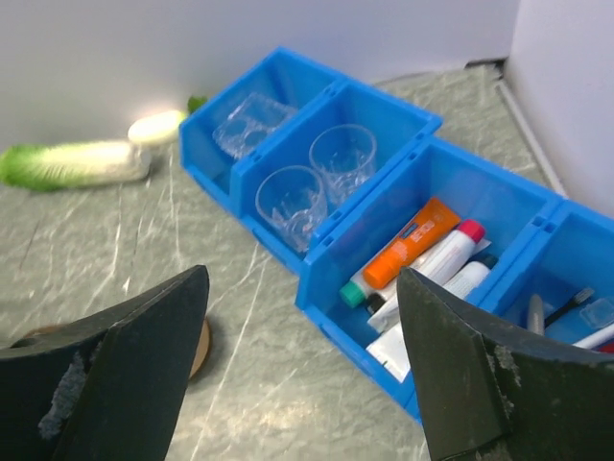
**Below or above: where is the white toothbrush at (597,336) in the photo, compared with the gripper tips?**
The white toothbrush at (597,336) appears below the gripper tips in the photo.

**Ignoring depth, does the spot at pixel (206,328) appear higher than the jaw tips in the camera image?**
No.

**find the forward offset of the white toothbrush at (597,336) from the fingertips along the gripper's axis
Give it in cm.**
Around 7 cm forward.

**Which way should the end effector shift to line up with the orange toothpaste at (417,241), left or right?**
Looks like right.

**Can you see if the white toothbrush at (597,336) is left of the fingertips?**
no

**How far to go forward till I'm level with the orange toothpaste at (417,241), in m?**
Close to 0.19 m.

